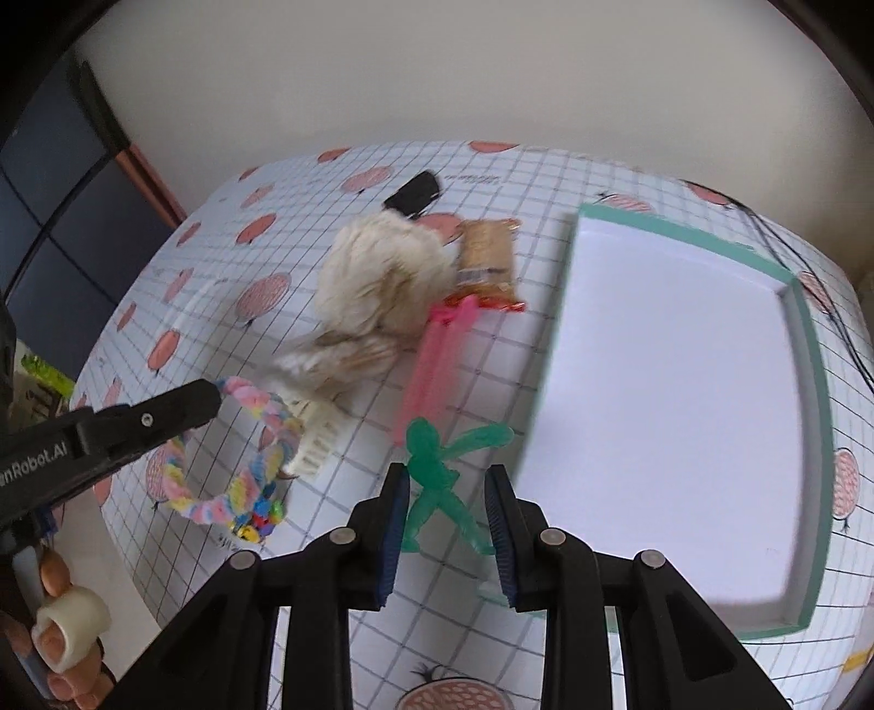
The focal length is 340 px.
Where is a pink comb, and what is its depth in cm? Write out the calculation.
Position in the image: (432, 380)
Edges: (415, 364), (453, 375)
Size in pixels = √((453 − 415)² + (375 − 364)²) = 40 px
True size ≈ 2.5 cm
Depth = focal length × true size ÷ size in pixels = 340 × 2.5 ÷ 40 = 21.2 cm
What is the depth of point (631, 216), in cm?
22.5
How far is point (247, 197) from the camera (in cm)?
49.0
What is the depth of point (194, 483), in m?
0.223
